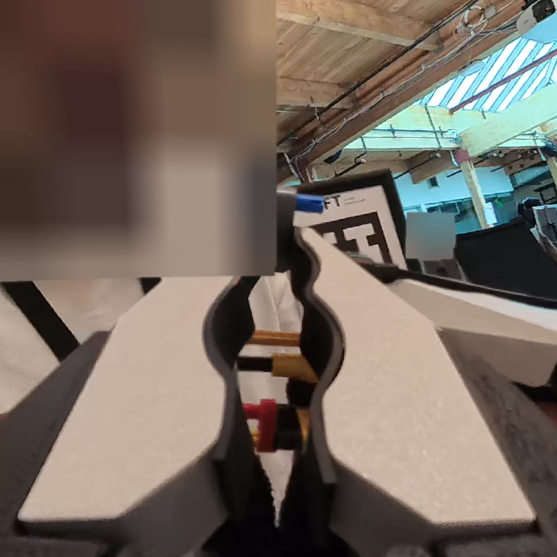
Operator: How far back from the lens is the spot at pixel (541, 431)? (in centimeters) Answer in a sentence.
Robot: The camera is separated from the spot at pixel (541, 431) by 7 cm.
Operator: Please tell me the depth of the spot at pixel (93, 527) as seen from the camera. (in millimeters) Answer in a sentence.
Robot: Relative to the camera, the spot at pixel (93, 527) sits at a depth of 63 mm.
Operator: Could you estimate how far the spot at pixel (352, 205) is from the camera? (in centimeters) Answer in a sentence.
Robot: Looking through the camera, the spot at pixel (352, 205) is about 87 cm away.
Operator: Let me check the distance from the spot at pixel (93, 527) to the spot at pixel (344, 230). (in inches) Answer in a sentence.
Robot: As the crow flies, the spot at pixel (93, 527) to the spot at pixel (344, 230) is 32 in.
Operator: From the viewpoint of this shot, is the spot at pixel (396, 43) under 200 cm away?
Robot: no
